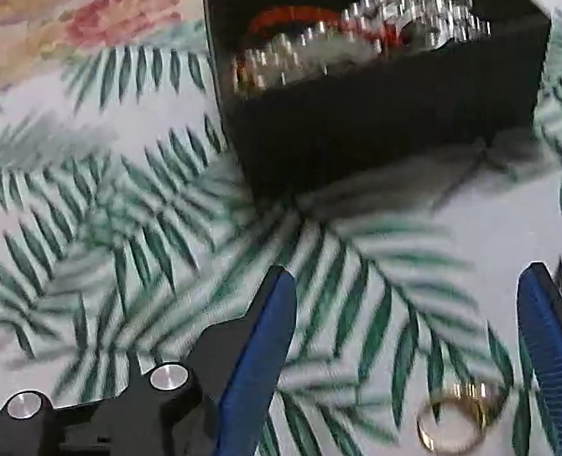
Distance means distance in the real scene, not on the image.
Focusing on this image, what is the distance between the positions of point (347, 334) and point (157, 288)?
7.6 centimetres

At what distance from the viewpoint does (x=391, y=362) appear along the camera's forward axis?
0.163 metres

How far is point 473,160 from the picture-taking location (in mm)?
203

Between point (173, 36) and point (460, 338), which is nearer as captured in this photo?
point (460, 338)

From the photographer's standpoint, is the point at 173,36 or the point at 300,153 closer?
the point at 300,153

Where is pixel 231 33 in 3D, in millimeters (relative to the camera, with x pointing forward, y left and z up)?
(271, 31, 105)

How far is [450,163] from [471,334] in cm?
7.7

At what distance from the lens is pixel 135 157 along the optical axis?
0.804ft

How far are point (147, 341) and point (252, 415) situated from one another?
0.345 feet

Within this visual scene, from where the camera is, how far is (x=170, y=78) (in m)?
0.278

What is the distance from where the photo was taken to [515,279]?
0.551 feet

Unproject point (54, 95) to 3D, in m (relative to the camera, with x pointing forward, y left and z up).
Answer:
(0.294, 0.146, 0.075)

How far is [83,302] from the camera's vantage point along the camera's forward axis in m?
0.201

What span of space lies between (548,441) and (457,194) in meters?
0.102

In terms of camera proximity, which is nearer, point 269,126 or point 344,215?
point 269,126

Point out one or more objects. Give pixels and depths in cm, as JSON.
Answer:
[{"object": "black jewelry box", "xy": [377, 106], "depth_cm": 18.1}]

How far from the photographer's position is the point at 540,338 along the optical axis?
3.74 inches

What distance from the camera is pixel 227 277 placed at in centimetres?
19.5
